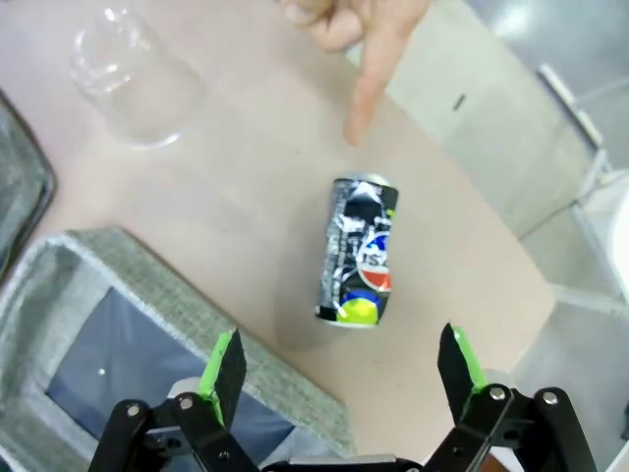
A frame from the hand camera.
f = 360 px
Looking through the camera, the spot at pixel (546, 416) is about 7.8 centimeters away.
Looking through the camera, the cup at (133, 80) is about 19.2 centimeters away.
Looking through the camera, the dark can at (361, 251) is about 25.2 centimeters away.
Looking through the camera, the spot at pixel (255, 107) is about 28.4 centimeters away.
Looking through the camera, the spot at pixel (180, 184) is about 27.9 centimeters away.
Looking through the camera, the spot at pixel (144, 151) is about 27.4 centimeters away.
